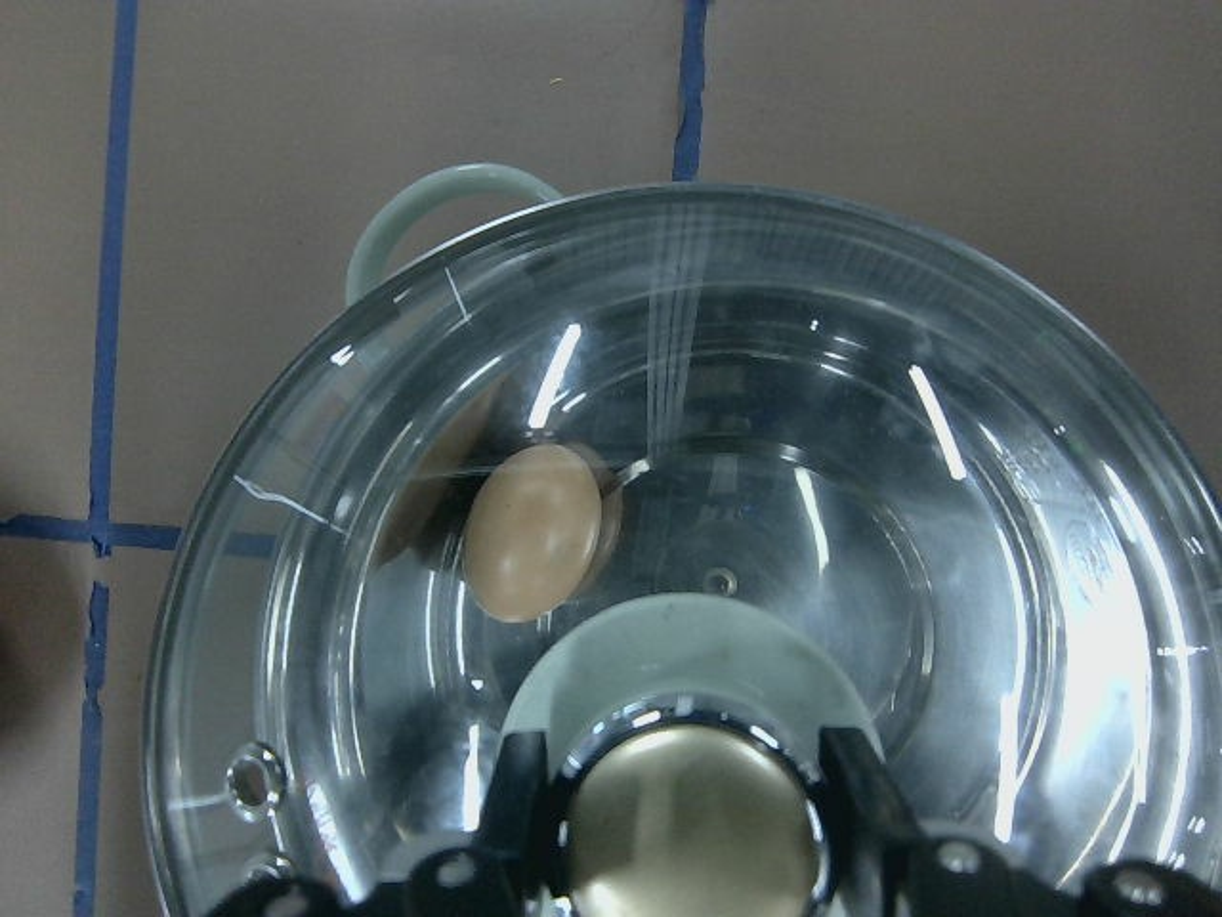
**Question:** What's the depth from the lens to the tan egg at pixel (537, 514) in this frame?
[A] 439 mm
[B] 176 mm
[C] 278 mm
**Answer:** C

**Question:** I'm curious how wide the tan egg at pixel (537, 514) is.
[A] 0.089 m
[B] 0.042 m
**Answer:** B

